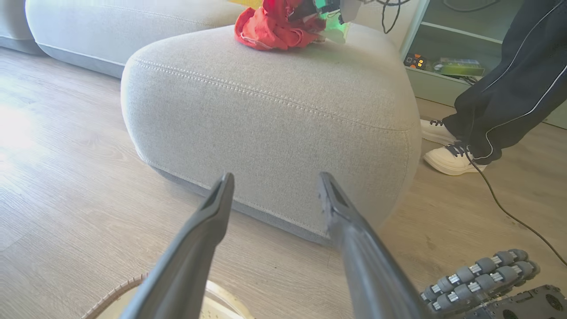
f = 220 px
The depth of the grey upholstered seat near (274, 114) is 32.4 centimeters.
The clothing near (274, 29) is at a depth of 37.8 centimeters.
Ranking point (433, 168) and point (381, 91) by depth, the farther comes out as point (433, 168).
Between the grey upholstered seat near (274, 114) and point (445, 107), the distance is 153.2 centimeters.
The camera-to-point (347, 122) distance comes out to 30.3 centimeters.
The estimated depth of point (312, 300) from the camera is 41.8 centimeters.
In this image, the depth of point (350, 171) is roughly 31.6 centimeters.
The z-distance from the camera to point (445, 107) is 138.6 centimeters.
